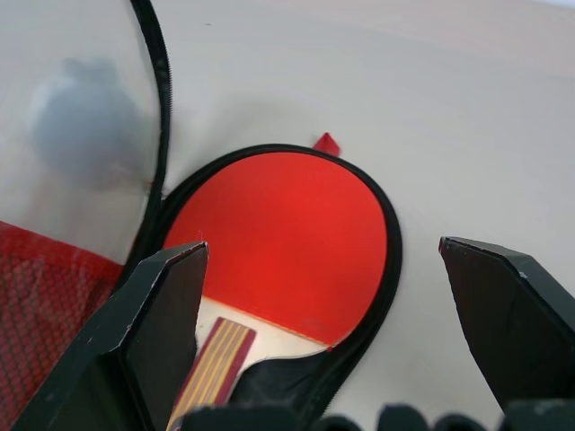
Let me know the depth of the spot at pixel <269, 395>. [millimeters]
Around 191 millimeters
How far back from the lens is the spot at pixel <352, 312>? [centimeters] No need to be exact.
Around 21 centimeters
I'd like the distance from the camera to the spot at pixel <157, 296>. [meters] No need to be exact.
Around 0.07 meters
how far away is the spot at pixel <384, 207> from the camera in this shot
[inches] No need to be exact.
Around 10 inches
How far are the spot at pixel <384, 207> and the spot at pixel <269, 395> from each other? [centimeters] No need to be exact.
Around 15 centimeters
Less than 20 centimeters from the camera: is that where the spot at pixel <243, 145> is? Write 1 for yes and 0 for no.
0
